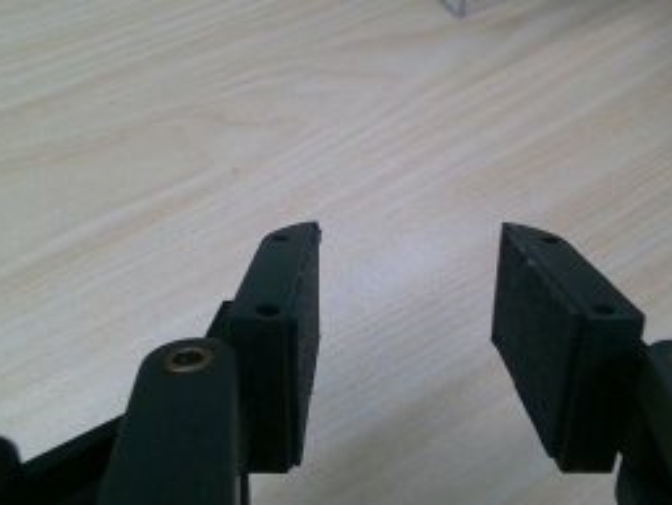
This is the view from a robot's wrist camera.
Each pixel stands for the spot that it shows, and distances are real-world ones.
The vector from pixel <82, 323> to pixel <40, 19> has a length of 13.6 cm.
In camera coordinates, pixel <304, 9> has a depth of 22.0 cm.
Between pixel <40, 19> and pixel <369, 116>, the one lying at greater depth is pixel <40, 19>.
